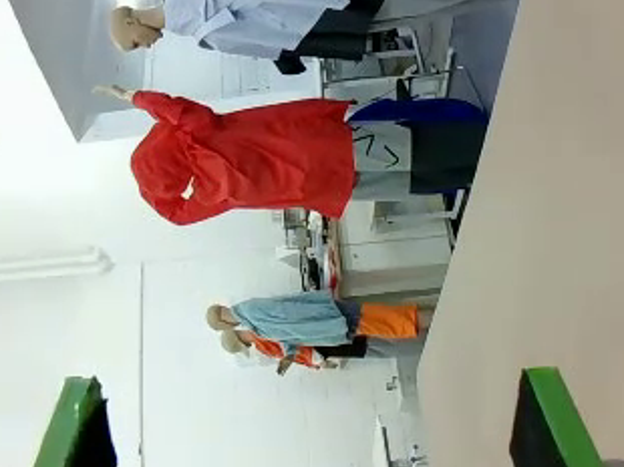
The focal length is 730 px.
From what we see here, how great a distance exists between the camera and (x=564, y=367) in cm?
52.6

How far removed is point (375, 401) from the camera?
19.099 ft

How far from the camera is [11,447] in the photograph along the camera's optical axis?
506.0 centimetres

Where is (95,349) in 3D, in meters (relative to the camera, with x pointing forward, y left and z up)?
(5.662, 1.745, -0.943)

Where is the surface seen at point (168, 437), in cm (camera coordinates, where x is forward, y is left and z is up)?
(564.1, 115.8, -165.0)

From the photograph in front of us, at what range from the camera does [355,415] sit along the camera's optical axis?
577.2cm

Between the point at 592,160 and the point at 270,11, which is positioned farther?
the point at 270,11

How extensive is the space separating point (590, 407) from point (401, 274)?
15.990ft

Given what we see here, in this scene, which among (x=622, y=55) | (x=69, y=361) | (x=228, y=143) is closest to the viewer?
(x=622, y=55)

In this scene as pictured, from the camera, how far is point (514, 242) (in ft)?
2.064

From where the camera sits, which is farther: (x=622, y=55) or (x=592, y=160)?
(x=592, y=160)

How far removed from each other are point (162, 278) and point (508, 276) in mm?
5838

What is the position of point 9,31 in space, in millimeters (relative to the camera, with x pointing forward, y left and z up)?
(3383, 1545, 1013)

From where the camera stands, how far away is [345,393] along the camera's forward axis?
5852 millimetres

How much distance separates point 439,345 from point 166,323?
208.80 inches

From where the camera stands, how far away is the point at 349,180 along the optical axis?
288.4 centimetres

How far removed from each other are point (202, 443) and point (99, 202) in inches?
81.54

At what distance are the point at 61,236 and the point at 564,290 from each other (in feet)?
18.156

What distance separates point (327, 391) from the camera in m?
5.862

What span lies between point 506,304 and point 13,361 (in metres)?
5.525

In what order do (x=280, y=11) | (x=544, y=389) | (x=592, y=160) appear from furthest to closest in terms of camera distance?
1. (x=280, y=11)
2. (x=592, y=160)
3. (x=544, y=389)

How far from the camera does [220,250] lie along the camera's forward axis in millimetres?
6192

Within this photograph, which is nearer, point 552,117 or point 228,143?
point 552,117
